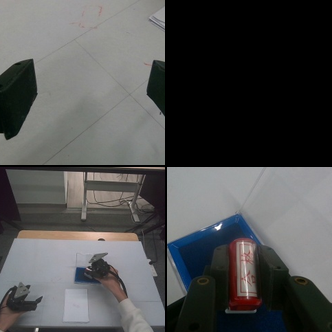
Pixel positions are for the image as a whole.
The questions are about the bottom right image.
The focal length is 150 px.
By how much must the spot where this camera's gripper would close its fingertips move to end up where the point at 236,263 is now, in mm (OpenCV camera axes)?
(-1, 2, -25)

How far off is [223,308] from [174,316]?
0.083 ft

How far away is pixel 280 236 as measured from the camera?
0.18 metres

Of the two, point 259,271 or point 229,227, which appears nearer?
point 259,271

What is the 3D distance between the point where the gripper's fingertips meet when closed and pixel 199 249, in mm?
51

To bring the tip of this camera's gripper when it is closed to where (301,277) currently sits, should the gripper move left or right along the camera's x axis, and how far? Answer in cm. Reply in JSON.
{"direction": "right", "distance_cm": 3.1}

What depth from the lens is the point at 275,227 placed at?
184 millimetres

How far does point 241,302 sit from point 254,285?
0.038 ft

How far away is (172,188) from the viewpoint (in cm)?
18.5

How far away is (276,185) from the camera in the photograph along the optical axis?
215 mm

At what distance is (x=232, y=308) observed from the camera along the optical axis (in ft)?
0.27

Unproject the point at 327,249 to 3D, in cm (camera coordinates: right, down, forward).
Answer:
(8.8, 0.0, 18.3)

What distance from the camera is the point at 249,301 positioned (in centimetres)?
7.9

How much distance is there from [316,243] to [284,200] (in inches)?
2.72

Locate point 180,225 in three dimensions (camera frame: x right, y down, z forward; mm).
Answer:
(-80, -29, 165)

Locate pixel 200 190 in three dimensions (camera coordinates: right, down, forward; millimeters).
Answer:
(-65, -78, 190)

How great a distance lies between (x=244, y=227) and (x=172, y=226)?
0.08m

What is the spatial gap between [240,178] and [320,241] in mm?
134

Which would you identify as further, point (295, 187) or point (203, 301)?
point (295, 187)

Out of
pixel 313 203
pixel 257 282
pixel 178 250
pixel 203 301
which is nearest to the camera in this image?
pixel 203 301

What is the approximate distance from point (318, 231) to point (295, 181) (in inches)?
3.28

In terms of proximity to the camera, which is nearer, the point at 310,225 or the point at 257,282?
the point at 257,282

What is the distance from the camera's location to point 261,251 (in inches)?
3.67

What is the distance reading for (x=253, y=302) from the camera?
8.0cm

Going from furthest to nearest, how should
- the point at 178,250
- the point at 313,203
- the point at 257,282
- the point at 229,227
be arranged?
the point at 313,203
the point at 229,227
the point at 178,250
the point at 257,282

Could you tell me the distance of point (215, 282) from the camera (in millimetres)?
74

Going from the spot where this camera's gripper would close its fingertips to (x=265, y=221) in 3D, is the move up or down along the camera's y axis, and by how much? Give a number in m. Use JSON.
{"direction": "up", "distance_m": 0.040}
